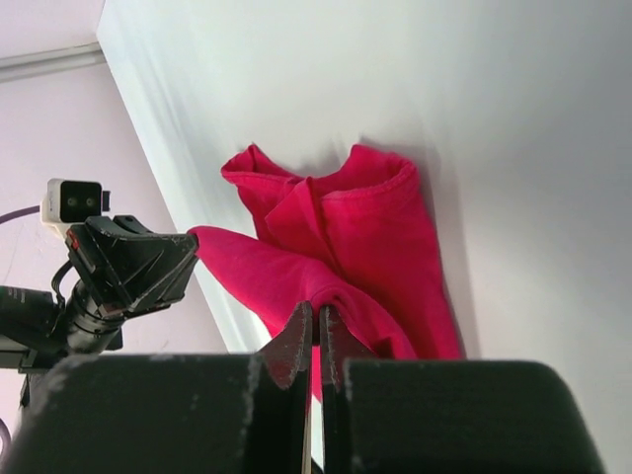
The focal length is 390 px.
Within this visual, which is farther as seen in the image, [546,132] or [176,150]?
[176,150]

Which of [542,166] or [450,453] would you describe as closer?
[450,453]

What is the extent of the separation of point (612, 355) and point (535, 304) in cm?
3.3

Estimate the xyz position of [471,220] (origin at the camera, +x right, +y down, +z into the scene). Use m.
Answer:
(0.073, -0.015, 0.180)

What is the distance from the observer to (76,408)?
4.0 centimetres

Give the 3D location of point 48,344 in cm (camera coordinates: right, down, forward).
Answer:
(-26.7, 9.0, 37.2)

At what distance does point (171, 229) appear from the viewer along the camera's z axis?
2.727ft

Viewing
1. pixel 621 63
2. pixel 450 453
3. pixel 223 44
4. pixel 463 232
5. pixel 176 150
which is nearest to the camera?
pixel 450 453

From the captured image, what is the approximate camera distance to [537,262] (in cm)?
16.1

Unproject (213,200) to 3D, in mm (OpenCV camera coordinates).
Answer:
(-134, -65, 484)

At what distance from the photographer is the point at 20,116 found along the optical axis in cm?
64.3

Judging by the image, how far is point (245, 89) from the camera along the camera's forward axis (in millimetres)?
296

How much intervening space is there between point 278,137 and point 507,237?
183mm

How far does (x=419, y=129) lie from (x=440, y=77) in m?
0.027

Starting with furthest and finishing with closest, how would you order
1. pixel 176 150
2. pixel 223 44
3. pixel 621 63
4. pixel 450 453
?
pixel 176 150, pixel 223 44, pixel 621 63, pixel 450 453

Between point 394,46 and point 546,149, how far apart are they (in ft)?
0.262

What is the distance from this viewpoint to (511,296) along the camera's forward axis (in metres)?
0.181

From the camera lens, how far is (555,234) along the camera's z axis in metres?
0.149

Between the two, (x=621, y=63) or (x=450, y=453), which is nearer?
(x=450, y=453)

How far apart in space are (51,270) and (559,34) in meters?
0.846

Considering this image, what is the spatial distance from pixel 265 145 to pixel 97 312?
0.787 ft

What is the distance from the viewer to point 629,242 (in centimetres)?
12.9

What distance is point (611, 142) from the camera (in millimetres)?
119
